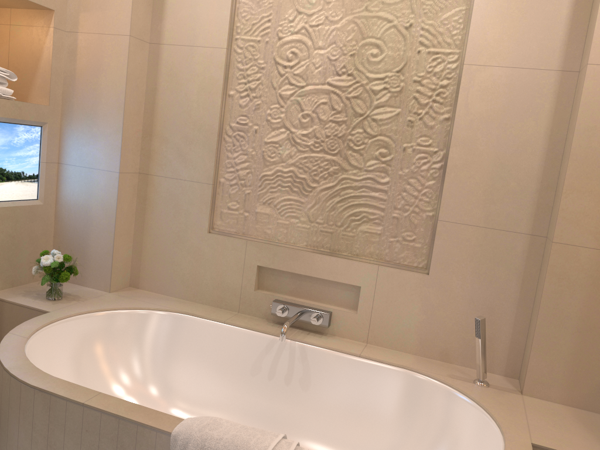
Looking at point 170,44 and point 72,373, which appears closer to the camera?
point 72,373

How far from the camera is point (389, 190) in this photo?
2.27m

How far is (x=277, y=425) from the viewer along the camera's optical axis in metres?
2.19

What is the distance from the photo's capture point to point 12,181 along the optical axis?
240 cm

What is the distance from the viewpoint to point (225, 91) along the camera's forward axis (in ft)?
8.08

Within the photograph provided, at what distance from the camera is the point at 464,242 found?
216 centimetres

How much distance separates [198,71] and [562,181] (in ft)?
5.45

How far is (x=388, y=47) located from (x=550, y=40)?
24.7 inches

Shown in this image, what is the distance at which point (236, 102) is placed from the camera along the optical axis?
246cm

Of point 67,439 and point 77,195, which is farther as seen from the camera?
point 77,195

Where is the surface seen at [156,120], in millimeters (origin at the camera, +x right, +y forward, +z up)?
(-712, 2581, 517)

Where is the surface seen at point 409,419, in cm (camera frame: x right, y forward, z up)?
(43, 206, -77)

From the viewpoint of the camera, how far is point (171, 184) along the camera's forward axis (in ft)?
8.49

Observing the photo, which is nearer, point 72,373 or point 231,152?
point 72,373

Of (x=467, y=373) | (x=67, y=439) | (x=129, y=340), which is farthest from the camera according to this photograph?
(x=129, y=340)

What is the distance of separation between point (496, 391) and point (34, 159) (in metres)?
2.30

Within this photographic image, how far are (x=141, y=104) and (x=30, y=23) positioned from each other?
0.64 metres

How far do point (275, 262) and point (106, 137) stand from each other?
101 cm

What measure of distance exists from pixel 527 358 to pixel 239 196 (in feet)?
4.69

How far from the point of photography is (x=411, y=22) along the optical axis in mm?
2170

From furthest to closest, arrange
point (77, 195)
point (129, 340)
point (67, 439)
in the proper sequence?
point (77, 195) → point (129, 340) → point (67, 439)

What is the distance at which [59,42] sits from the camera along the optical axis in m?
2.50

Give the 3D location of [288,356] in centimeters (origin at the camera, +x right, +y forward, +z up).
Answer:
(-5, 227, -57)
